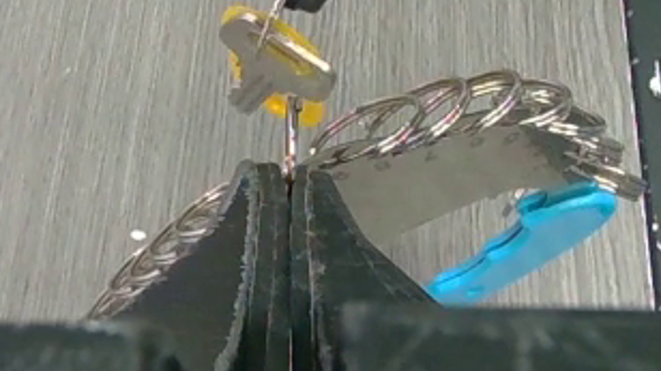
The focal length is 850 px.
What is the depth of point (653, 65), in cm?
33.7
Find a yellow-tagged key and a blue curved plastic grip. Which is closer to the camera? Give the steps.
Yellow-tagged key: at (273, 67), depth ≈ 16.2 cm
Blue curved plastic grip: at (559, 219), depth ≈ 18.3 cm
Comparison: 16.2 < 18.3
Closer to the camera: yellow-tagged key
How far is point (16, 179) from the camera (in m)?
0.335
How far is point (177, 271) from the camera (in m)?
0.095
